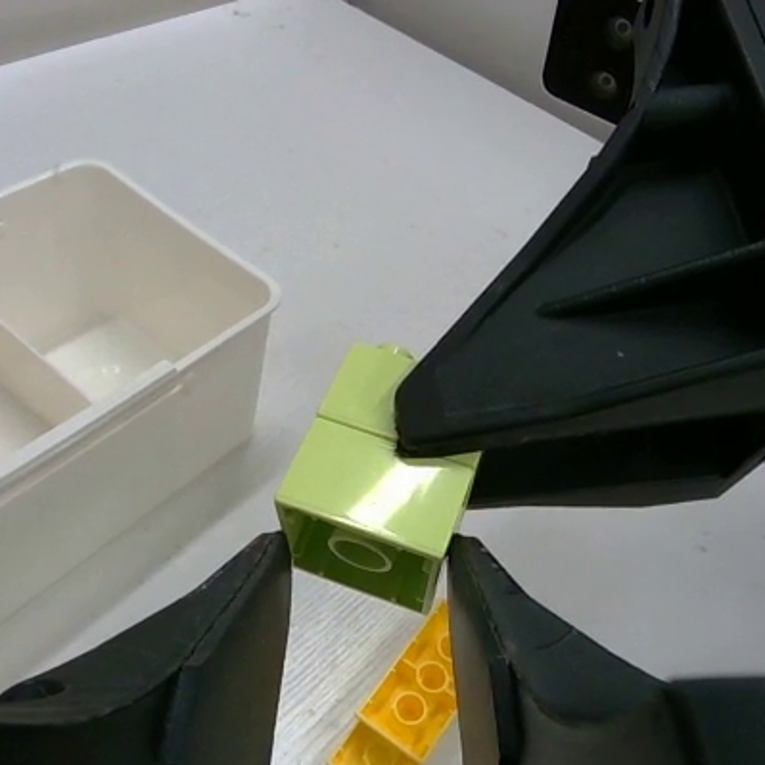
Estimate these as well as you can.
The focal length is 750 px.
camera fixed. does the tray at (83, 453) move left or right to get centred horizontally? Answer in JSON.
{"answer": "right"}

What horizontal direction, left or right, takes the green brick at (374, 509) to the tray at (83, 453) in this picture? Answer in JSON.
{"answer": "left"}

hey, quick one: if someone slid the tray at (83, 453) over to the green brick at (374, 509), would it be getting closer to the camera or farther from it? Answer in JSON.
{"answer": "closer"}

